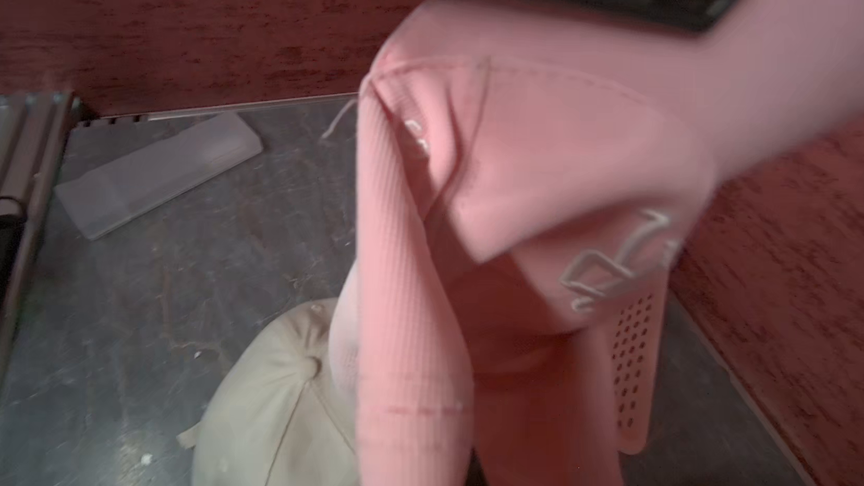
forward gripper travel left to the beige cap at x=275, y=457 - 0.07m.
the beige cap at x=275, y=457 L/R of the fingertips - Left.
